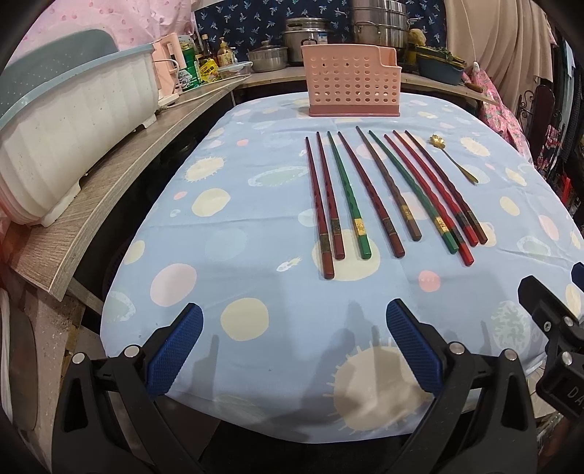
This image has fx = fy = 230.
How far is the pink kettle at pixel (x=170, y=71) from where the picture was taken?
about 51.8 cm

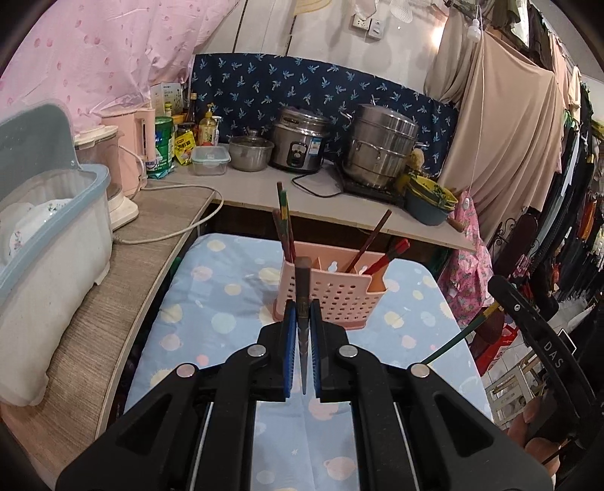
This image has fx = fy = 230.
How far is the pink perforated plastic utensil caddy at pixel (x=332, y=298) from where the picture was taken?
about 37.2 cm

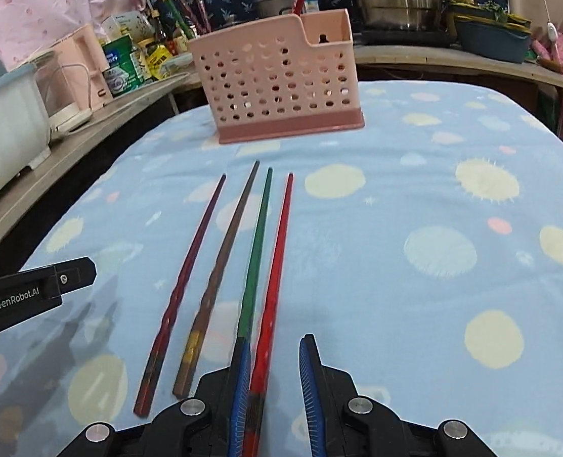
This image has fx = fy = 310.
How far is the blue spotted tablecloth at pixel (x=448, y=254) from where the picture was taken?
about 18.0 cm

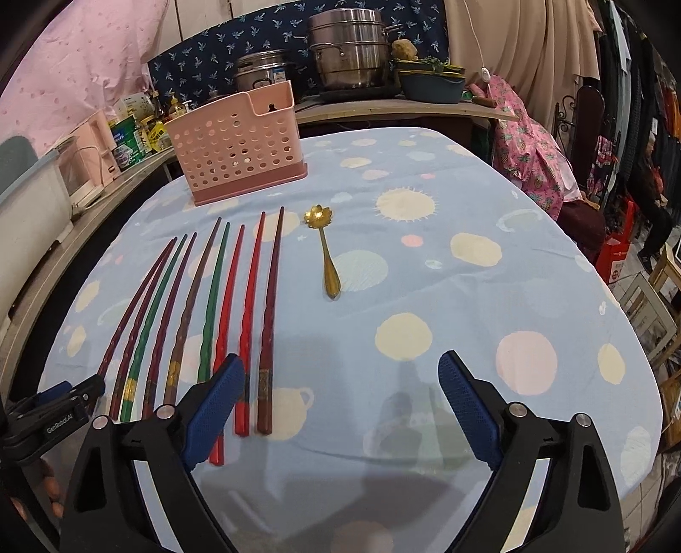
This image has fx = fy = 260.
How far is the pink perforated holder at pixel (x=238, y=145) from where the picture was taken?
about 30.2 cm

